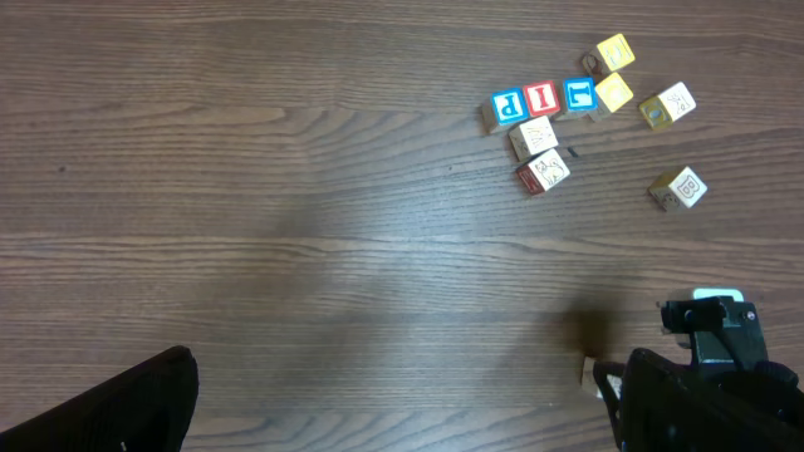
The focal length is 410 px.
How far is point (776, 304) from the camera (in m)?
0.424
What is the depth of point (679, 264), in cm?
41.5
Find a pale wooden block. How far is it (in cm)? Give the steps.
Pixel: (545, 170)
Edge pixels: (534, 159), (552, 186)
Span in pixels = sqrt((552 - 534)**2 + (186 - 159)**2) = 32 px
Real span ~ 3.0 cm
Distance = focal length * real span / span in pixels = 410 * 3.0 / 32 = 38.4 cm
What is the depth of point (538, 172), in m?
0.374
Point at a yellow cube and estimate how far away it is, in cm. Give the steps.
Pixel: (609, 57)
Edge pixels: (600, 43), (614, 71)
Span in pixels = sqrt((614 - 600)**2 + (71 - 43)**2) = 31 px
Real span ~ 3.0 cm
Distance = focal length * real span / span in pixels = 410 * 3.0 / 31 = 39.7 cm
